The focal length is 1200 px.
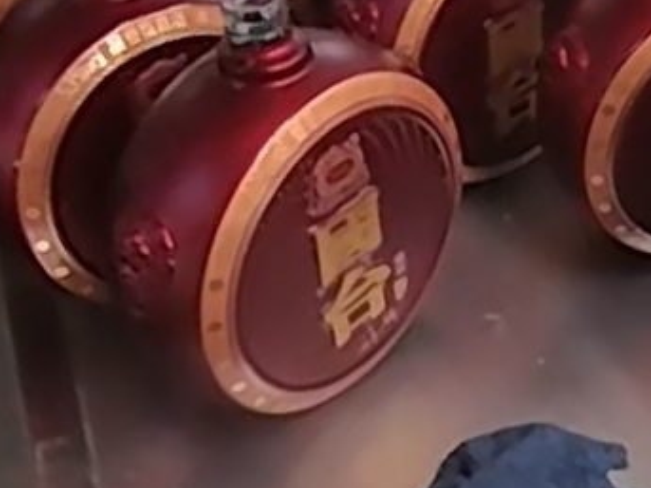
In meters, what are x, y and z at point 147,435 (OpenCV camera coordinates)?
(-0.068, 0.074, 0.479)

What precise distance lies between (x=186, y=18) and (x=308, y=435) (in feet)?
0.546

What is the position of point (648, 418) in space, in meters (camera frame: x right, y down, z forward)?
(0.127, 0.069, 0.462)

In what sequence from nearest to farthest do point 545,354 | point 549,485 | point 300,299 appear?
point 549,485 < point 300,299 < point 545,354

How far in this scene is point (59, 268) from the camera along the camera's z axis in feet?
1.586

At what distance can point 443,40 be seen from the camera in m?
0.498

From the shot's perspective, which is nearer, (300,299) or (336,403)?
(300,299)

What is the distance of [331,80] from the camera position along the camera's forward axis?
1.332 ft

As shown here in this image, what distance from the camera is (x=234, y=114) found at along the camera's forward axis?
0.406 meters

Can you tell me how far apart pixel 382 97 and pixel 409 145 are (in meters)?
0.026

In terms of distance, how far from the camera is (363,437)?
0.479m

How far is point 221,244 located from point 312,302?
0.055 metres

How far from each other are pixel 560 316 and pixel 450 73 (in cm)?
11.3

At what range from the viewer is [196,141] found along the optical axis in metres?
0.415

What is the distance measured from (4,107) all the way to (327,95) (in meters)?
0.135

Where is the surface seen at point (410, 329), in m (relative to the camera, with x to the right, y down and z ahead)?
(0.035, 0.035, 0.497)

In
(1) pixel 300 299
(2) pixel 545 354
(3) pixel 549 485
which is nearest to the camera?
(3) pixel 549 485

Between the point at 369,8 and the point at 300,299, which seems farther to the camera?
the point at 369,8

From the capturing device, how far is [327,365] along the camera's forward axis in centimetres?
45.7

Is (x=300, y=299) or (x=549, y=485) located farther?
(x=300, y=299)

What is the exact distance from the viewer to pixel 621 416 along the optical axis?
46.4 cm

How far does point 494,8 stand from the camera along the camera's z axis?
1.643 ft

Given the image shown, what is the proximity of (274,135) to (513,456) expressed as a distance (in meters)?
0.127
